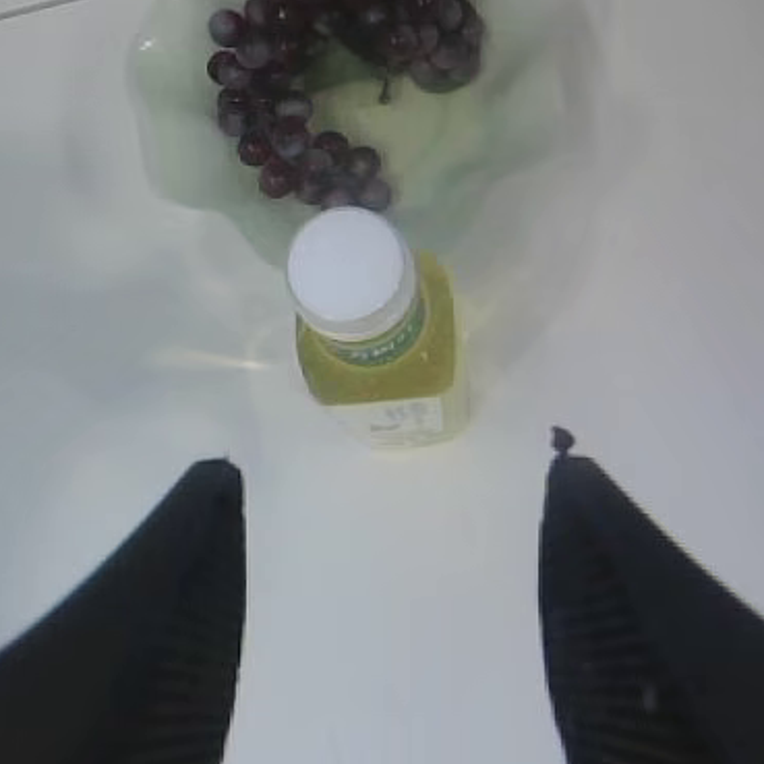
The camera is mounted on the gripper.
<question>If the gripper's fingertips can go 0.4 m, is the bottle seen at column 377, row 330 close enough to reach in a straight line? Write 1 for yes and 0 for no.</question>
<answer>1</answer>
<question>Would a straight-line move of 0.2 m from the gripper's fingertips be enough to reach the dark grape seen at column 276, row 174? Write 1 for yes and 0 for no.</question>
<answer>0</answer>
